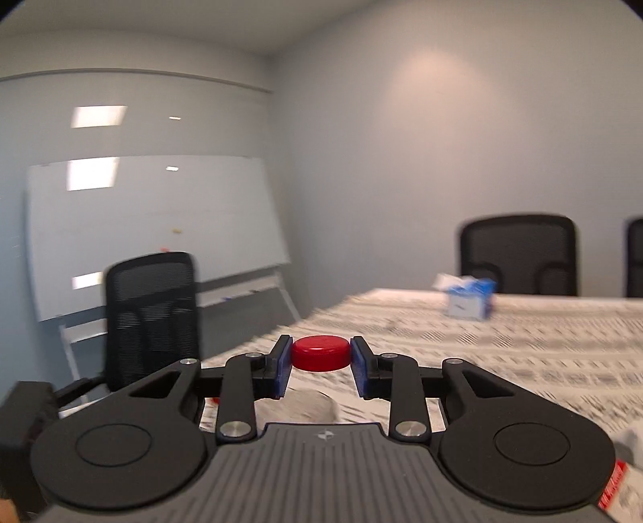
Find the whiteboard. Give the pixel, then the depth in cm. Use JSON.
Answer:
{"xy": [153, 225], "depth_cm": 179.7}

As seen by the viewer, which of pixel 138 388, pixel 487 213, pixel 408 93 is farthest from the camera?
pixel 408 93

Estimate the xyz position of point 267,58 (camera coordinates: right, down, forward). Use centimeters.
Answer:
(-61.7, -252.1, 274.2)

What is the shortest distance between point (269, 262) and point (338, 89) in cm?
164.9

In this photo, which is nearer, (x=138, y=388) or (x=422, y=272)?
(x=138, y=388)

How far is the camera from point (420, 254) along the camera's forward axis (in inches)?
79.07

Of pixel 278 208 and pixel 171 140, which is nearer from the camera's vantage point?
pixel 171 140

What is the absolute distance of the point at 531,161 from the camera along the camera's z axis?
1.404m

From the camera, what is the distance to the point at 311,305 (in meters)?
2.736

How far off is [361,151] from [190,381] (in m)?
2.389

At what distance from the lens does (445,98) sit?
1.694 meters

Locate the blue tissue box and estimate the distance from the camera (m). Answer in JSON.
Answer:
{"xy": [468, 298], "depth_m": 0.713}

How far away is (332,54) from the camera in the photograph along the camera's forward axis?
223.1 centimetres

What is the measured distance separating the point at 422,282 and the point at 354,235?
67.3 centimetres

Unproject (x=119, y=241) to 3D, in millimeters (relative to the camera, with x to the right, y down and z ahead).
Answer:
(-1305, -229, 1609)

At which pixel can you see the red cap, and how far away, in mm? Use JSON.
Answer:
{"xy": [320, 353], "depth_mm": 120}

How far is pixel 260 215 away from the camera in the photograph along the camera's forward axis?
2.482 meters

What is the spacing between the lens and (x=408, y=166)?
1.980 metres

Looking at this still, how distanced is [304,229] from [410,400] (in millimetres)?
2667

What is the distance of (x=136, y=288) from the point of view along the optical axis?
1002 millimetres
